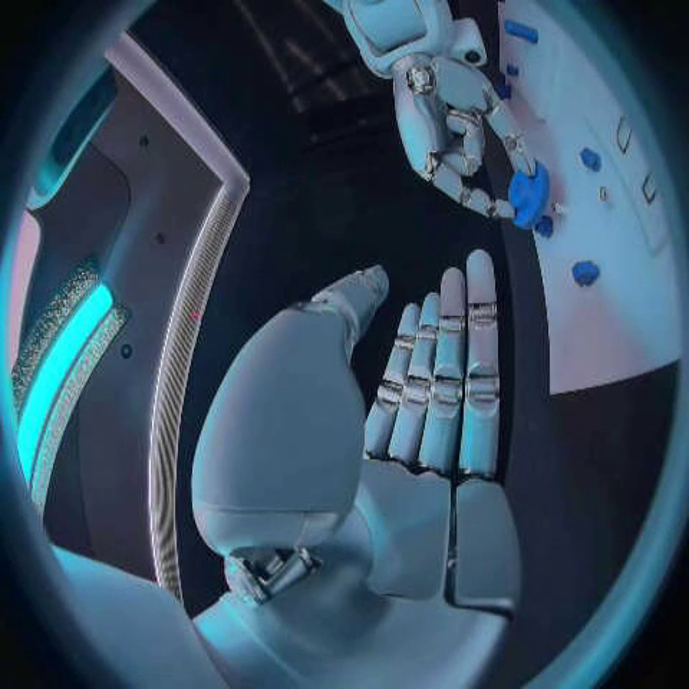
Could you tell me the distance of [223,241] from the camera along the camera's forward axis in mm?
1318

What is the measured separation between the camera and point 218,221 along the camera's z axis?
128.2cm

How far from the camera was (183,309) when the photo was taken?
1.171 m

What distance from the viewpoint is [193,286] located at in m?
1.214

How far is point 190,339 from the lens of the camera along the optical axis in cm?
119.4

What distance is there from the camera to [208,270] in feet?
4.208
